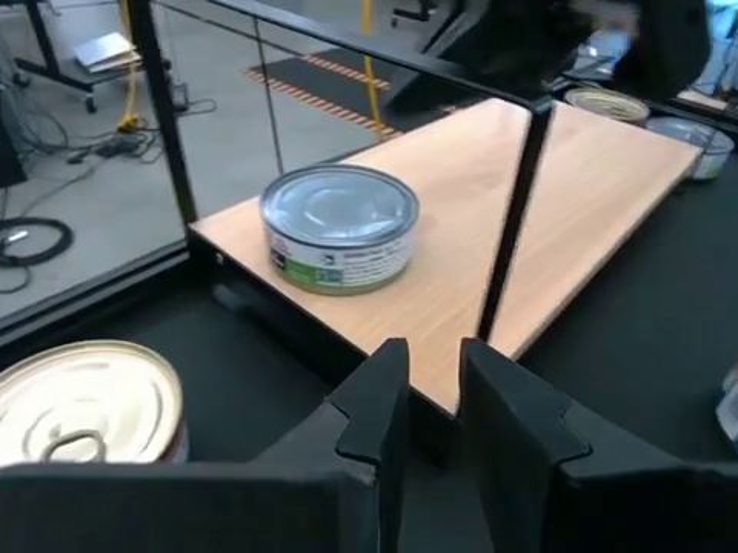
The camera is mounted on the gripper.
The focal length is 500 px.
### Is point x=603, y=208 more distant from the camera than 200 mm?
yes

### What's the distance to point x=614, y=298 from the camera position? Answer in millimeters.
346

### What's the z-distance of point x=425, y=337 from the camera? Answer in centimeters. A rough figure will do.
24

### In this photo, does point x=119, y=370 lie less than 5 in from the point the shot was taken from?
no

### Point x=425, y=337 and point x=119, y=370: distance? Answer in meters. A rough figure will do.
0.14

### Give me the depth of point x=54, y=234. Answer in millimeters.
1723

